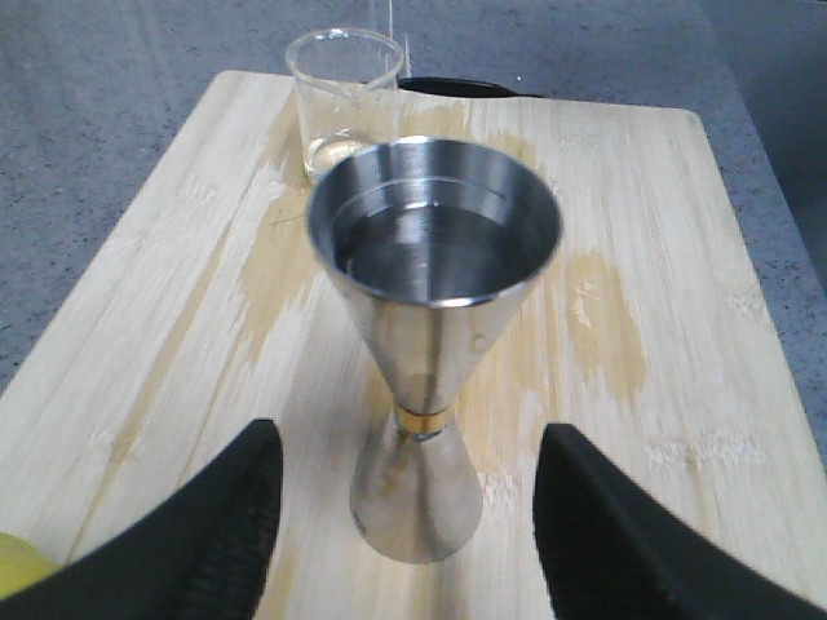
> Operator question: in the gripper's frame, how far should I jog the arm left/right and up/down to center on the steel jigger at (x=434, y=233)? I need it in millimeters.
Shift 5 millimeters to the right and 33 millimeters up.
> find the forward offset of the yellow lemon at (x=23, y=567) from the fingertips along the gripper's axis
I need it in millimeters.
Approximately 13 millimeters.
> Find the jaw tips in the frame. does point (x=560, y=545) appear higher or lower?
Point (x=560, y=545) is lower in the frame.
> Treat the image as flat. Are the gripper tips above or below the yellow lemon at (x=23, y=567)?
In the image, the gripper tips are above the yellow lemon at (x=23, y=567).
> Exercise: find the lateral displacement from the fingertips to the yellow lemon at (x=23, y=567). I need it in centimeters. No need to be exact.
My estimate is 8 centimeters to the left.
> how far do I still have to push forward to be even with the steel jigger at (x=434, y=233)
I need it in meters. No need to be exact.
About 0.04 meters along the axis.
